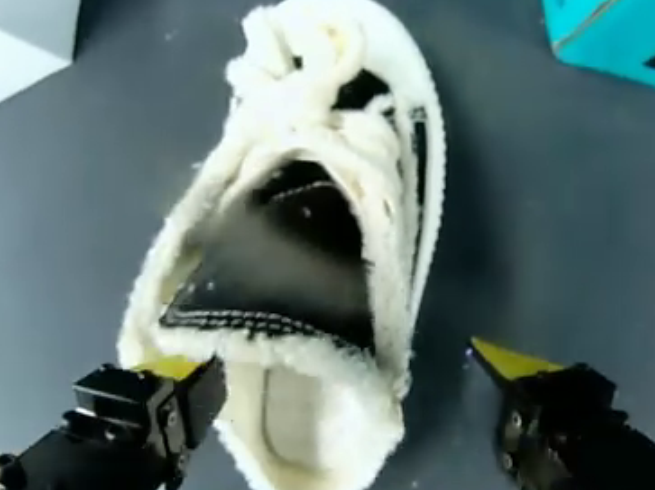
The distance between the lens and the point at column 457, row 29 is 17.4 cm.
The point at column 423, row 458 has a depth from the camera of 19.8 cm.
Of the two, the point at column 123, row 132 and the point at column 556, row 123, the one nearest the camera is the point at column 556, row 123.
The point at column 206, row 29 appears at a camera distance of 19.1 cm.
